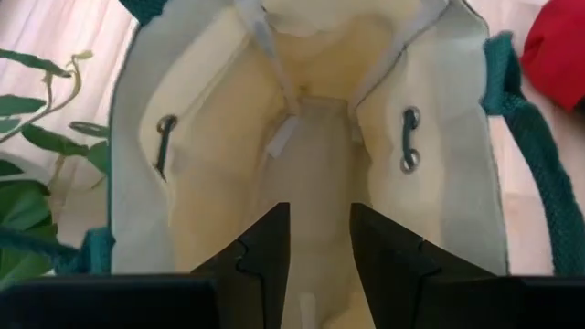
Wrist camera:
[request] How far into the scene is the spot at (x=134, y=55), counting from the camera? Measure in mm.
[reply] 102 mm
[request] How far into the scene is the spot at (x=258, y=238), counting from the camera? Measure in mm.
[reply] 76 mm
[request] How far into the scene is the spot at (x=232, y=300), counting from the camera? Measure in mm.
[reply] 42 mm
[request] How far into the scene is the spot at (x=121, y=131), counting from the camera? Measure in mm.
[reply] 97 mm
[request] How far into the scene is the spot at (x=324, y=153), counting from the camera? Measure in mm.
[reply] 241 mm
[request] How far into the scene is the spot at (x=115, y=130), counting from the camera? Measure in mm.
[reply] 96 mm
